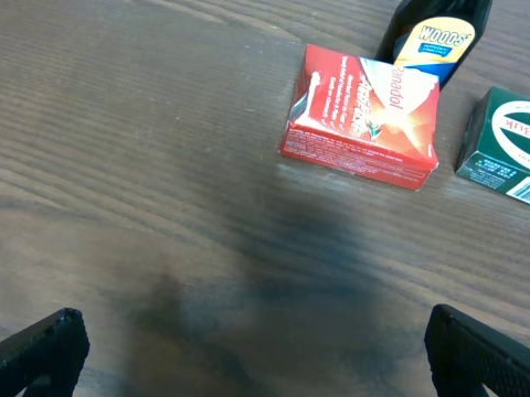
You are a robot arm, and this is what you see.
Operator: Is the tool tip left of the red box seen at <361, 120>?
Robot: Yep.
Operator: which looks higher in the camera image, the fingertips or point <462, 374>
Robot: In the camera image, the fingertips appear higher than point <462, 374>.
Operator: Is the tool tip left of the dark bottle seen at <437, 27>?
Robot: Yep.
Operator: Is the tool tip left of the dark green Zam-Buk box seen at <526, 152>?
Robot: Yep.
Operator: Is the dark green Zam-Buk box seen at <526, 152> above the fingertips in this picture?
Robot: Yep.
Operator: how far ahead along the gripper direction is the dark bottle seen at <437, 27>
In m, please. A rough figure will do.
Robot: The dark bottle seen at <437, 27>: 0.15 m.
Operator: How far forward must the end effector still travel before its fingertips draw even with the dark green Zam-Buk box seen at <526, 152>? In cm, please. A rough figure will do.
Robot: Roughly 13 cm ahead of the tips.
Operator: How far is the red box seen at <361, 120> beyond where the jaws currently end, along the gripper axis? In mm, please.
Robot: About 128 mm along the axis.
